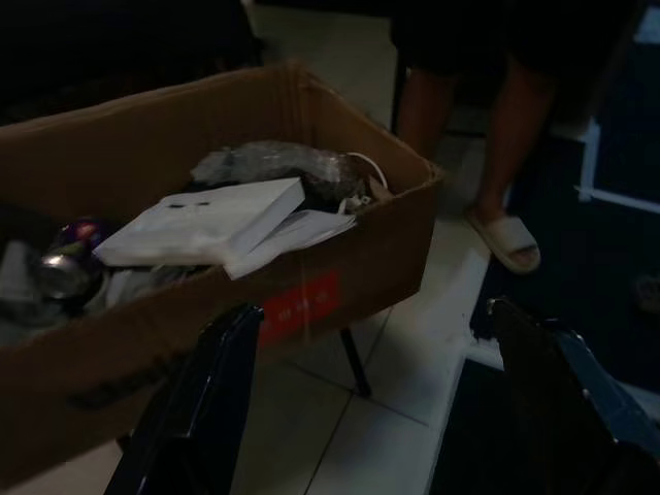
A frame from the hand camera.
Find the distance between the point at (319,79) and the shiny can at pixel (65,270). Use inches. around 14.3 in
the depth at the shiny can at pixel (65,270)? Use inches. around 17.3 in
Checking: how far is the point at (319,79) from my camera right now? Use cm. around 52.9 cm
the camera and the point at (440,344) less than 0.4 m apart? no
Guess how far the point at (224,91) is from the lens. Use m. around 0.517 m
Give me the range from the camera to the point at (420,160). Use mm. around 423 mm
